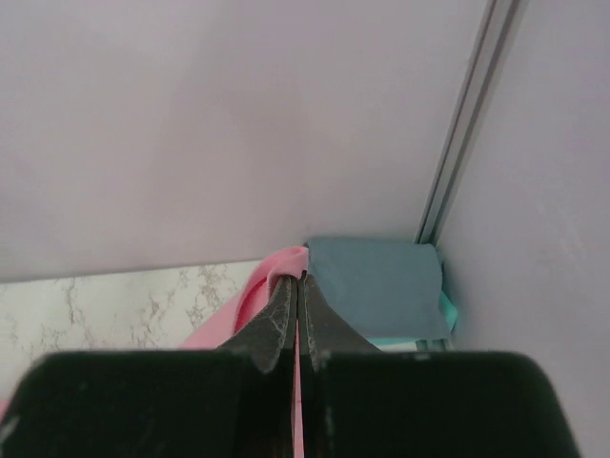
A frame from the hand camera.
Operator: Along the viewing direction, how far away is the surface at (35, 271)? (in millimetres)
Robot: Estimated at 710 millimetres.
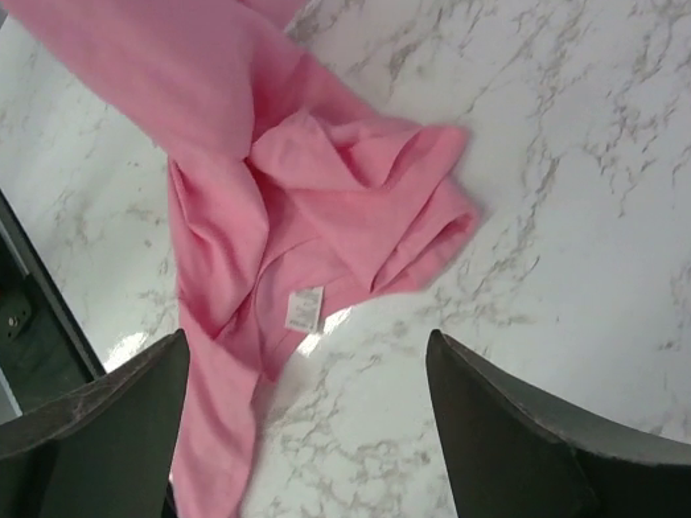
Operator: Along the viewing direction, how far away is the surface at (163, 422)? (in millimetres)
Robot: Estimated at 118 millimetres.
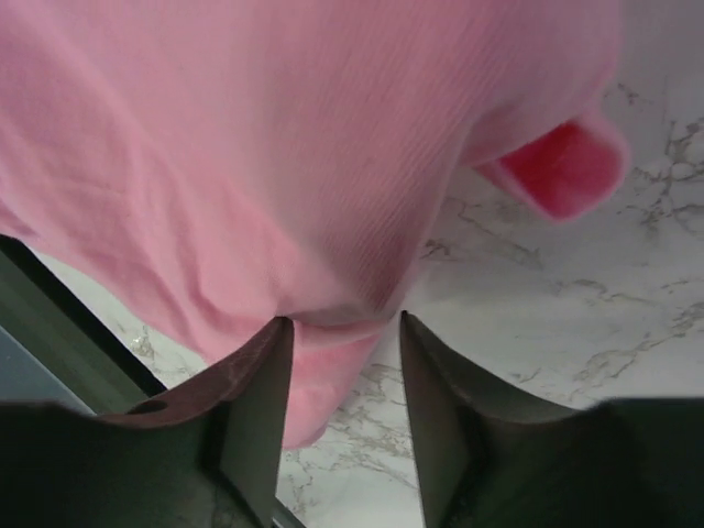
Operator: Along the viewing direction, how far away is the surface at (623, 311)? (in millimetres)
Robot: Estimated at 130 millimetres.
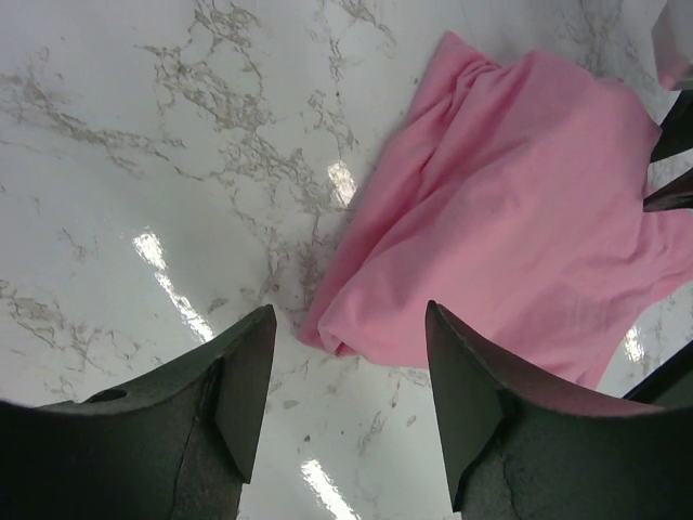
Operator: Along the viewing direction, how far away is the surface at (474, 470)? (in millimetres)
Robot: Estimated at 91 millimetres.
